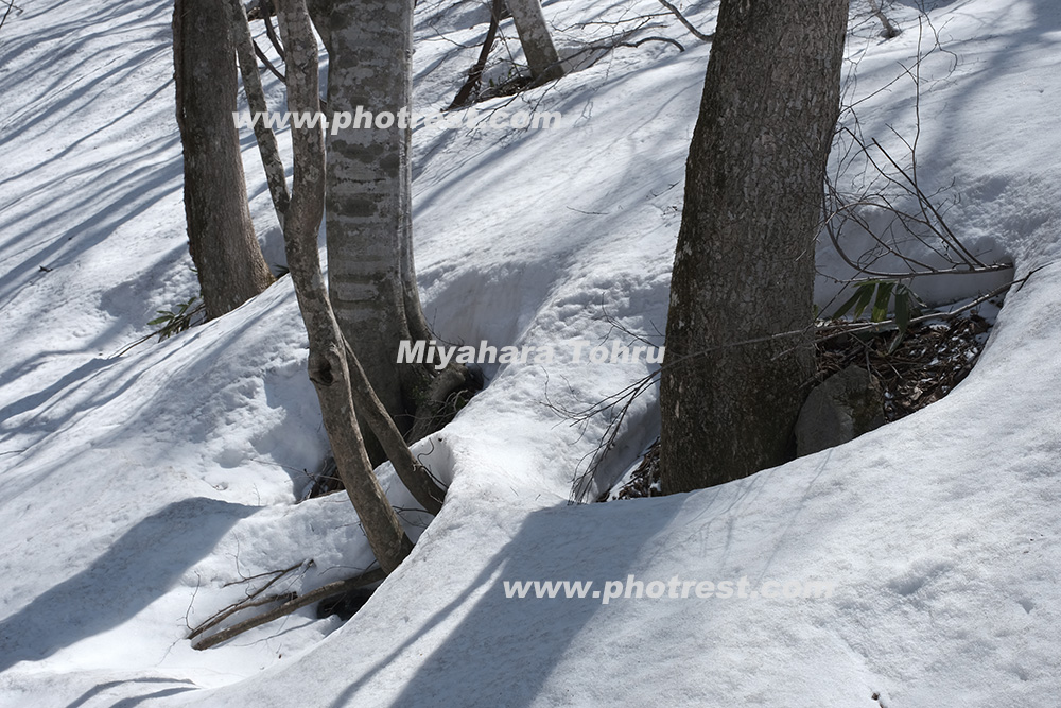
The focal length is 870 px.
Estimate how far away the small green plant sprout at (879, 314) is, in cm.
345.1
